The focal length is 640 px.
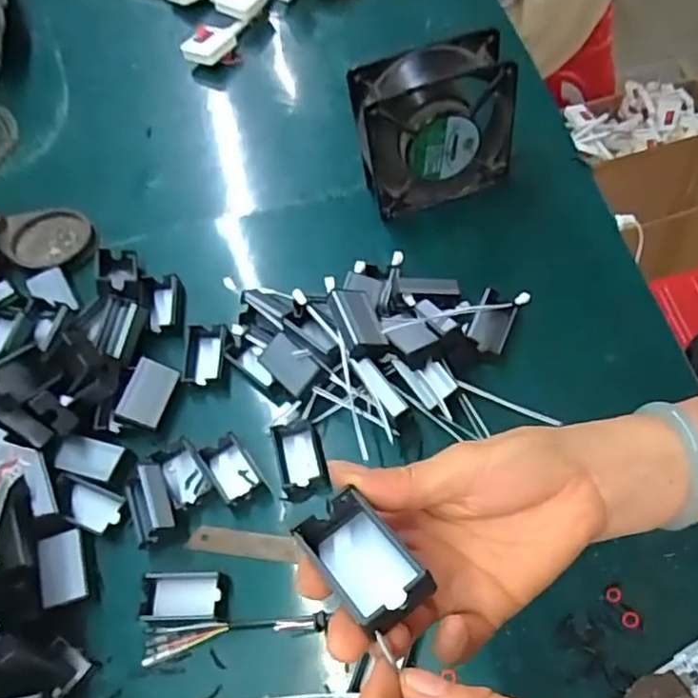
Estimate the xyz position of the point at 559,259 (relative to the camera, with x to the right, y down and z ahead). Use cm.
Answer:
(18.3, -7.1, 53.7)

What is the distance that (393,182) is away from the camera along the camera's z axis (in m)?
0.576

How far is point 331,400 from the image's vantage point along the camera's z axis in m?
0.479

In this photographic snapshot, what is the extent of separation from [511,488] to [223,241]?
44.8cm

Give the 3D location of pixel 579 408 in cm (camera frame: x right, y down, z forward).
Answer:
(17.3, 4.7, 44.6)

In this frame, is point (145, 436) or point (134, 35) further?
point (134, 35)

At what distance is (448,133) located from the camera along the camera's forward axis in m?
0.526

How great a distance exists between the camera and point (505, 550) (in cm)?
26.1

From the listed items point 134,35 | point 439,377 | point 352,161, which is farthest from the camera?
point 134,35

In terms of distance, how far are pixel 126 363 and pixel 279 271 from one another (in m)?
0.145

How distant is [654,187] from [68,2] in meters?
0.771

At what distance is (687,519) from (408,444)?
0.212 meters

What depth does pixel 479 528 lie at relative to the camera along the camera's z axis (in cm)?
26.7

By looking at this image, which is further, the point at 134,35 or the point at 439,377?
the point at 134,35

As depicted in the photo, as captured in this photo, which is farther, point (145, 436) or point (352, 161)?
point (352, 161)

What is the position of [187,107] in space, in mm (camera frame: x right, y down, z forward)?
(-149, -229, 744)

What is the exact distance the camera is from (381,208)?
0.578m

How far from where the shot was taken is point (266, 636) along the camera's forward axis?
400 millimetres

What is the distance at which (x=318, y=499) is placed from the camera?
0.450m

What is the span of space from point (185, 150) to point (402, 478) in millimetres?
536

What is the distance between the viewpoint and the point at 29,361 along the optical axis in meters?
0.513

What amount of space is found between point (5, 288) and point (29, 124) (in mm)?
355

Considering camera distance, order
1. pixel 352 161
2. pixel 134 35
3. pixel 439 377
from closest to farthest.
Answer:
pixel 439 377, pixel 352 161, pixel 134 35
